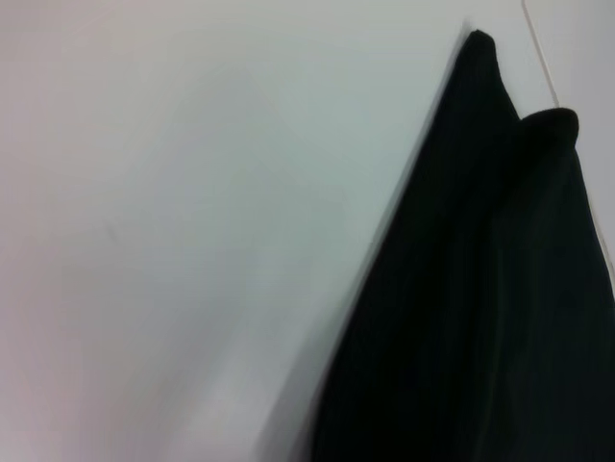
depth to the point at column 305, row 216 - 18.6 centimeters
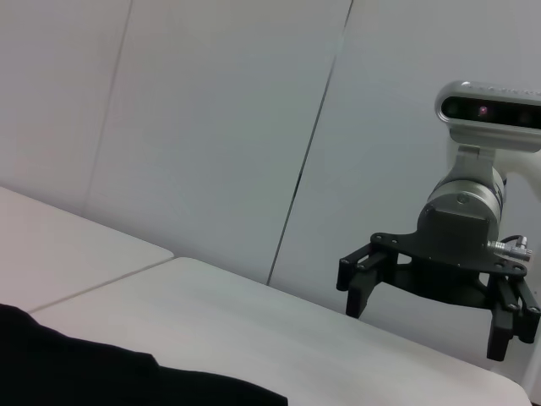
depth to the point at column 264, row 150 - 87.8 centimeters
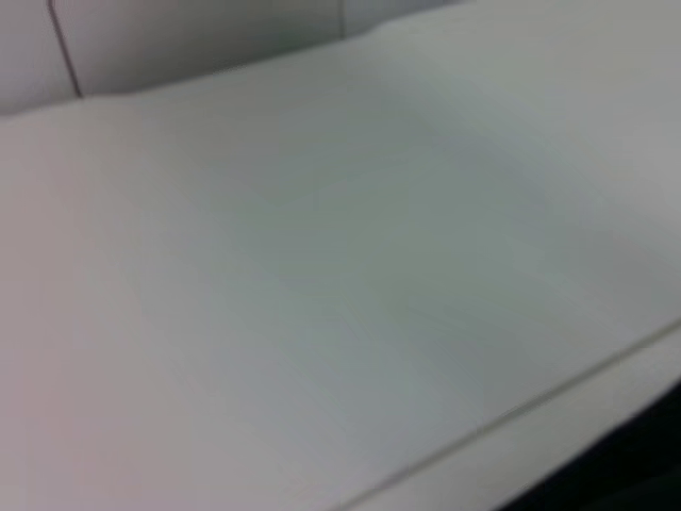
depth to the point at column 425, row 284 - 43.6 centimeters
